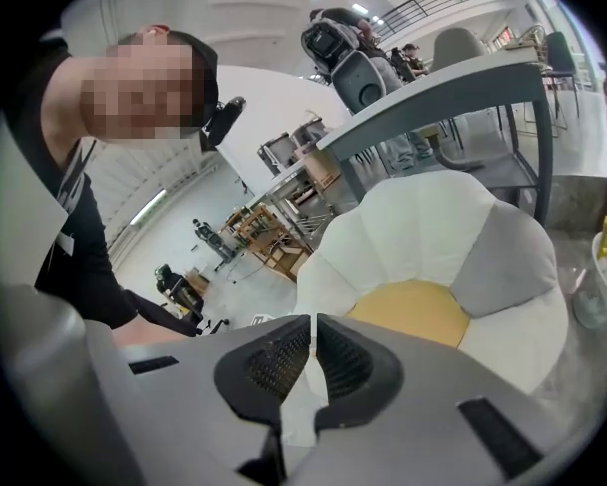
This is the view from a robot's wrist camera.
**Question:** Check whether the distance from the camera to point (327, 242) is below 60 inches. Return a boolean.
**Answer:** true

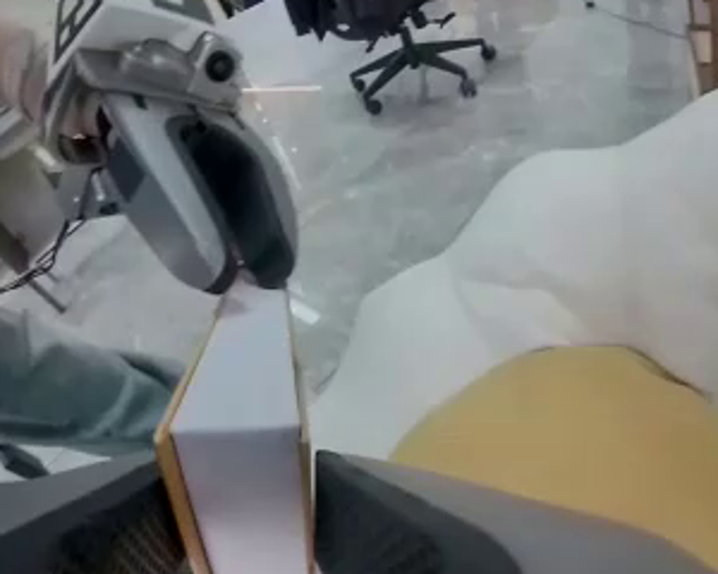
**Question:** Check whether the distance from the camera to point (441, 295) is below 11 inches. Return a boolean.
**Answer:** false

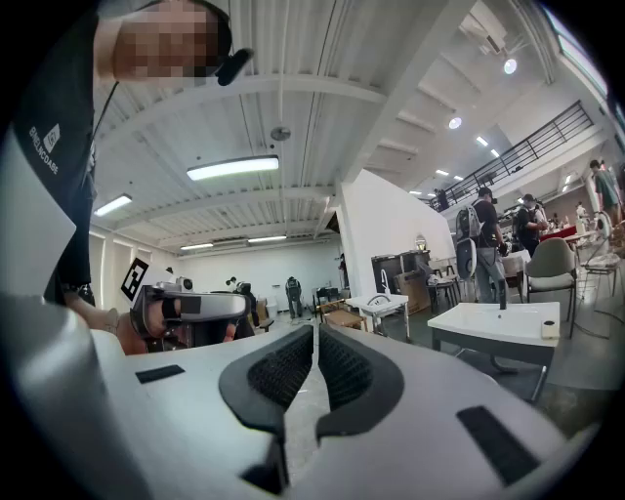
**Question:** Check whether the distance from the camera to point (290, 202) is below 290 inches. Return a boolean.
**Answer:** true

